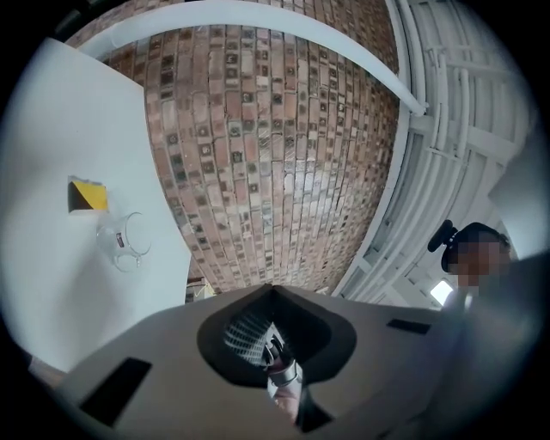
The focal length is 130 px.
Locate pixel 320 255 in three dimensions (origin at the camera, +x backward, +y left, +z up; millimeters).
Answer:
(-1337, -523, -424)

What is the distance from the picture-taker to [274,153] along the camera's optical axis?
64.9 centimetres

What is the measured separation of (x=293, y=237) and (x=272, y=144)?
0.694 m

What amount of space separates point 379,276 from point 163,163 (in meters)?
2.692

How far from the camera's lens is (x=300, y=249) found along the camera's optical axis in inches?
45.06

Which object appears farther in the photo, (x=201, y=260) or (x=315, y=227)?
(x=315, y=227)

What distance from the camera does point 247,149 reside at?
595mm

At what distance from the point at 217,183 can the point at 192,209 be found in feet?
0.667

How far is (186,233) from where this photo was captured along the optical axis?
0.692 metres

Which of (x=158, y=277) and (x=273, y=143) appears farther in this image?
(x=273, y=143)

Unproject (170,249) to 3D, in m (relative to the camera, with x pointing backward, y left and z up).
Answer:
(-0.525, 0.493, -0.159)

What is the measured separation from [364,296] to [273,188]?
2.622 meters

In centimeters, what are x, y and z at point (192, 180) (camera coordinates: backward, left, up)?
(-57.0, 39.2, 18.1)

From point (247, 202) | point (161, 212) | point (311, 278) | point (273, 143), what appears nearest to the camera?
point (161, 212)

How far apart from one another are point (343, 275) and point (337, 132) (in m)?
2.209

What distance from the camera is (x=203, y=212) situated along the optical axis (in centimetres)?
67.2

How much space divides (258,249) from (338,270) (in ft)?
4.873

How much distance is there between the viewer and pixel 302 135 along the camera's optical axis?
0.645 metres

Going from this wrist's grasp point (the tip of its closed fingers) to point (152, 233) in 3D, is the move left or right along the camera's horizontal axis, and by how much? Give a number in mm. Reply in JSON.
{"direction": "left", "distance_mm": 484}

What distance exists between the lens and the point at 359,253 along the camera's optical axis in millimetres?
1789

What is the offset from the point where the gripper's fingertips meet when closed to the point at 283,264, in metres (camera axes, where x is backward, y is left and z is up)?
(-1.057, -0.088, -0.390)

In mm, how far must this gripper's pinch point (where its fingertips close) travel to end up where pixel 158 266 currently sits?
554

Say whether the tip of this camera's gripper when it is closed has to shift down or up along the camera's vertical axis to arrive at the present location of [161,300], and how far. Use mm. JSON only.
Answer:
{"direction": "down", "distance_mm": 256}

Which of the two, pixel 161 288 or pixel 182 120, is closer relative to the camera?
pixel 161 288

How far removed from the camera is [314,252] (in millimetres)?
1257

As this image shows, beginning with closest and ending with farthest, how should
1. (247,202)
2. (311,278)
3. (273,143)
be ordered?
(273,143)
(247,202)
(311,278)

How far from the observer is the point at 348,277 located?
219.7 centimetres
